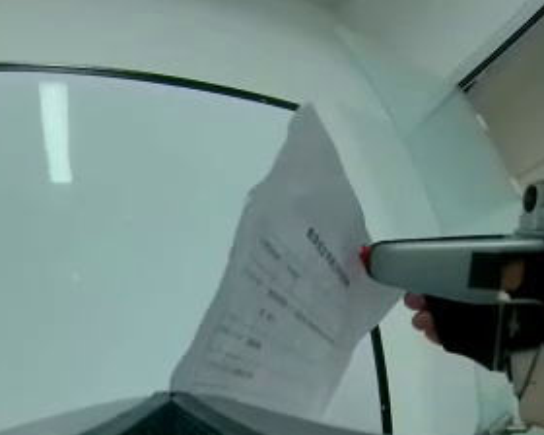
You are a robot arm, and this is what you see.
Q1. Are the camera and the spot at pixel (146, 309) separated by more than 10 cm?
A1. yes

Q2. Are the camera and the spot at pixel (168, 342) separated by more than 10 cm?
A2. yes

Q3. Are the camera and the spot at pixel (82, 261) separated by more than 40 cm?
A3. no

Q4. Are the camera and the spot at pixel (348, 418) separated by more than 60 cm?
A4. no

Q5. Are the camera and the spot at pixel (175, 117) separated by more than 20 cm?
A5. yes

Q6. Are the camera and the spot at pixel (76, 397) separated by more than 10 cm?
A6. yes

